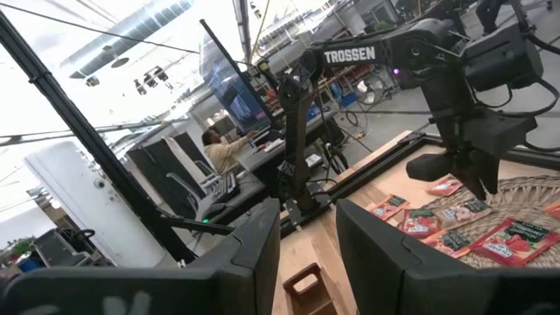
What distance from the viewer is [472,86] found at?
37.8cm

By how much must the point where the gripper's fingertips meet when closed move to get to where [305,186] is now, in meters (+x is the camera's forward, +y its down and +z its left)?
(0.671, 0.056, -0.058)

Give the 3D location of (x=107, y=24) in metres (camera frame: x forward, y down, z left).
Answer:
(3.207, -1.531, 1.975)

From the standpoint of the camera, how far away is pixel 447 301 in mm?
46

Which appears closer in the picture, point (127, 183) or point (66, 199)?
point (127, 183)

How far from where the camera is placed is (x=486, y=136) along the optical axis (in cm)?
36.6

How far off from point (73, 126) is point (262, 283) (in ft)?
2.547

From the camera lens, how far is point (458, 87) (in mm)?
393

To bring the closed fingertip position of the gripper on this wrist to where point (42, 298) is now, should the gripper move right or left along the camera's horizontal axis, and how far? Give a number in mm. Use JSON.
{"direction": "left", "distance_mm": 42}

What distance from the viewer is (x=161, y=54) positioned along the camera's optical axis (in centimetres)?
391.5

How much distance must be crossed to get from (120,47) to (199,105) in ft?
4.439

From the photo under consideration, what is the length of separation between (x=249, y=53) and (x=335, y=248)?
3990 millimetres

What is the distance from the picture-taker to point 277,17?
4.221 meters

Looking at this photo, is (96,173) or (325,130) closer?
(325,130)

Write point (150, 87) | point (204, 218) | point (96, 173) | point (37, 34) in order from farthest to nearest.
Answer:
point (150, 87), point (96, 173), point (37, 34), point (204, 218)

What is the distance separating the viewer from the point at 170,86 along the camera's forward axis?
405.3 cm

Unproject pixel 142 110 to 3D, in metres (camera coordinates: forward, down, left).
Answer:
(4.016, -0.692, 1.964)

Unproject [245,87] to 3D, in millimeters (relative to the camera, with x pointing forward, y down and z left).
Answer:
(1108, -282, 137)

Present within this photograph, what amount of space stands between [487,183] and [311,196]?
428 millimetres

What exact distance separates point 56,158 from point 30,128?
47.1 centimetres

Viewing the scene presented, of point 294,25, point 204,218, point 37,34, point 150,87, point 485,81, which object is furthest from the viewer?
point 294,25

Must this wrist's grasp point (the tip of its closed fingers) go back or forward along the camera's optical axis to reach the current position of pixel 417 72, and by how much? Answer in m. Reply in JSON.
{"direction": "forward", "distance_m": 0.294}

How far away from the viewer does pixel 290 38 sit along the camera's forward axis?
4366 mm

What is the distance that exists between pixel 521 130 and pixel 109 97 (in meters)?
4.323

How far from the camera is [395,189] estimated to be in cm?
65.5

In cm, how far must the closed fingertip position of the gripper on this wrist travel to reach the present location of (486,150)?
37.2

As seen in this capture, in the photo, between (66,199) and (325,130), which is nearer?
(325,130)
